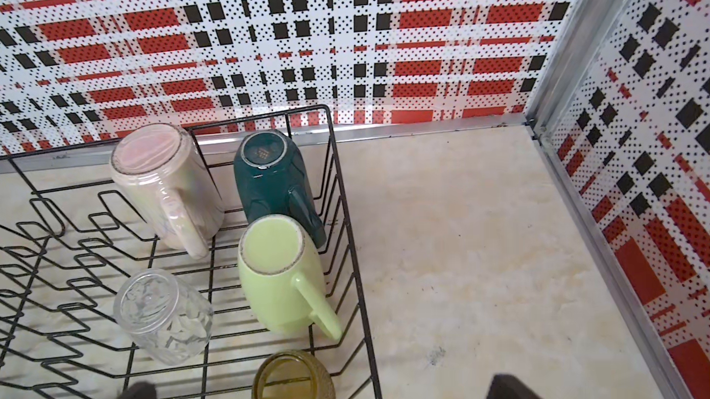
Query: A hand sweeping in sideways from the right side of the frame would come level with which one first, the light green mug at (x=279, y=283) or the pale pink mug at (x=167, y=189)?
Result: the light green mug
Query: With x increasing toward the image's left edge, which of the light green mug at (x=279, y=283) or the pale pink mug at (x=167, y=189) has the larger x?
Result: the pale pink mug
